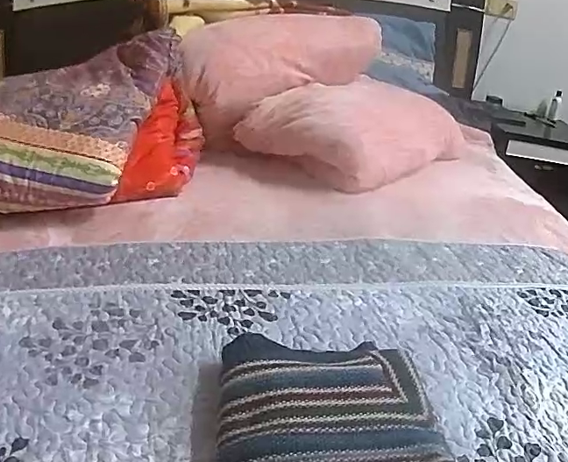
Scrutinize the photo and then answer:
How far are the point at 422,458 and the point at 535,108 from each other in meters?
2.158

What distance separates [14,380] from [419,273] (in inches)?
26.99

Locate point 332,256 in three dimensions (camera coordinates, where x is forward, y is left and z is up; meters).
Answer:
(0.970, -0.087, -0.046)

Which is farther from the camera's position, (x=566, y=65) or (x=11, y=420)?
(x=566, y=65)

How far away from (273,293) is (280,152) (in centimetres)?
52.3

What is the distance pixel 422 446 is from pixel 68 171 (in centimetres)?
82.0

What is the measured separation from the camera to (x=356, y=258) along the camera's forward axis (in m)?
0.968

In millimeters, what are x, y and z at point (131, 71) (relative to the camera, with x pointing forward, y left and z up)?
(1181, 350, 384)

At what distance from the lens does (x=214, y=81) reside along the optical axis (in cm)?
128.4

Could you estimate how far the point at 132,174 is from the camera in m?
1.126

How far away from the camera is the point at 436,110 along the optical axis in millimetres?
1426

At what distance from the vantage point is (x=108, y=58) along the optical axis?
1235 millimetres

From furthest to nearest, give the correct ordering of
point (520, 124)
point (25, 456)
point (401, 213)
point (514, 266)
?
point (520, 124) > point (401, 213) > point (514, 266) > point (25, 456)

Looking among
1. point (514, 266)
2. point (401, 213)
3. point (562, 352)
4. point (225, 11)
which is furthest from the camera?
point (225, 11)

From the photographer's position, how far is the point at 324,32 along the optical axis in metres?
1.400

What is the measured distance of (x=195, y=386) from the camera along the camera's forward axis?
2.154 ft

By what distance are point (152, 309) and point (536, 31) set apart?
2.080m

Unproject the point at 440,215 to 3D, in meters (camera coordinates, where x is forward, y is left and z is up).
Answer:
(1.178, -0.347, 0.044)

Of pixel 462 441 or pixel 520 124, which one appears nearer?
pixel 462 441

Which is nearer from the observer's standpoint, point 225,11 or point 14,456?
point 14,456

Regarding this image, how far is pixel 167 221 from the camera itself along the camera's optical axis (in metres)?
1.075

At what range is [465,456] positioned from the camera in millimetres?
566

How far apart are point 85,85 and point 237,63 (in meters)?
0.372
